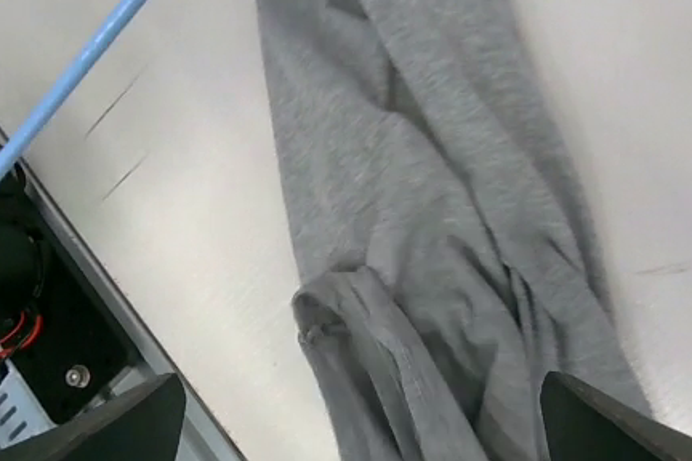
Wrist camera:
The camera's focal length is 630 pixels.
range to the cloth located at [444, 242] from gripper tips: 170 mm
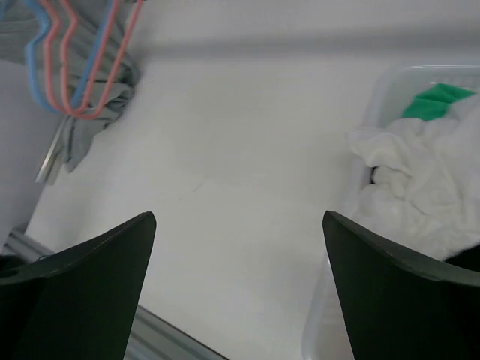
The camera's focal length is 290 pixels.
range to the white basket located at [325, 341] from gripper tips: 218 mm
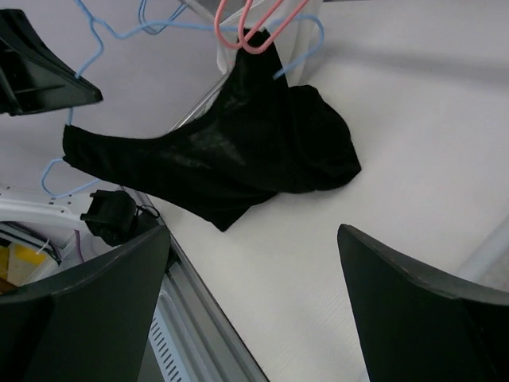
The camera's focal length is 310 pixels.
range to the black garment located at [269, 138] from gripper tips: 243 mm
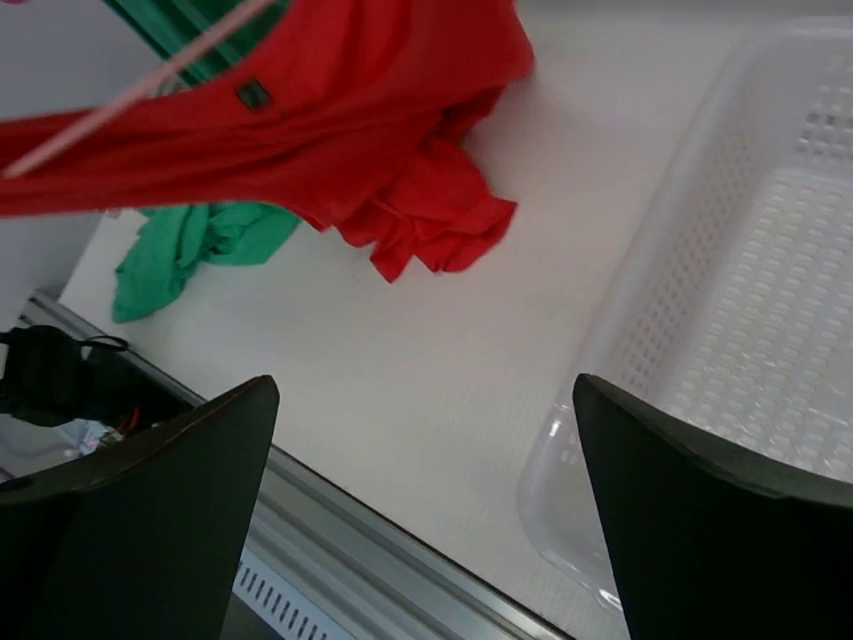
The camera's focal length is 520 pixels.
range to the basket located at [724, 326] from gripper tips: 300 mm
